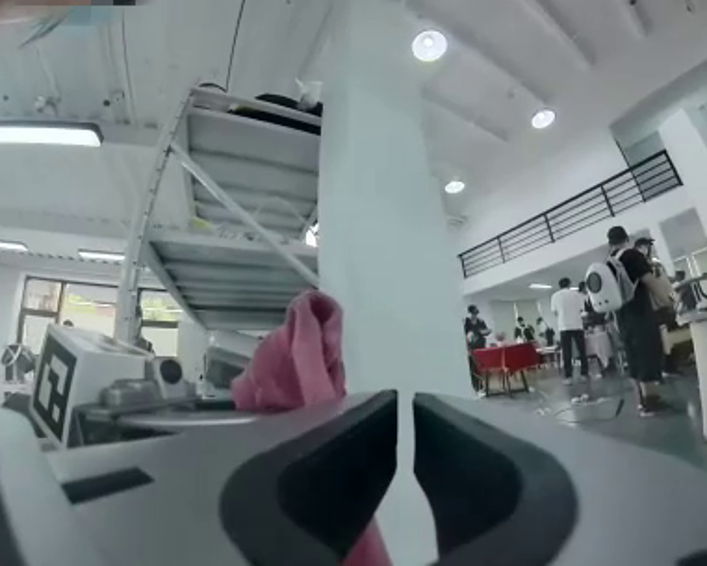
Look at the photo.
Depth-wise, the spot at [424, 334] or the spot at [559, 30]: which comes first? Answer: the spot at [424, 334]
Distance from camera to the spot at [552, 266]: does it exceed 270 centimeters? Answer: yes
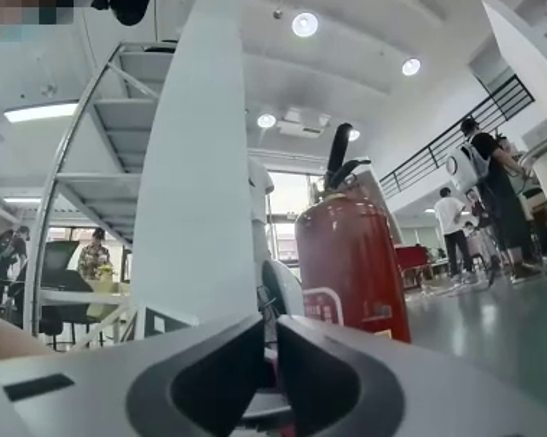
Depth-wise, the spot at [254, 23] or the spot at [250, 130]: which comes first? Answer: the spot at [254, 23]
Distance from camera to the spot at [85, 134]: does it exceed 100 centimeters? Answer: yes
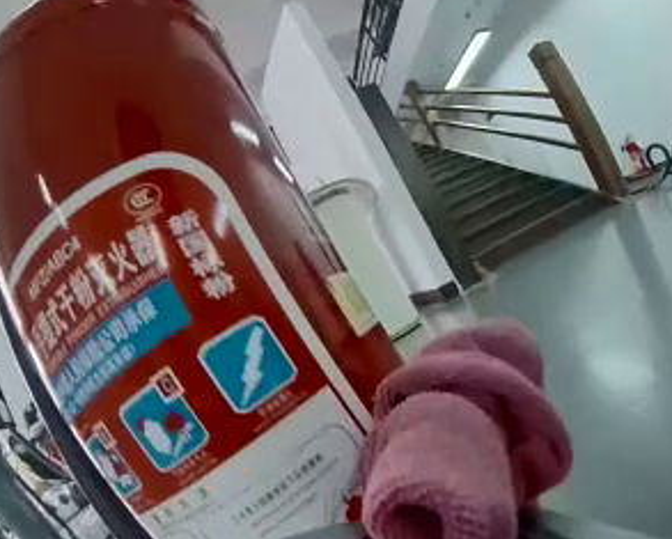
Depth-wise, the spot at [462, 202] or the spot at [611, 159]: which comes first? Answer: the spot at [611, 159]
Distance from camera to the spot at [464, 280]: does it exceed 300 centimeters? Answer: no
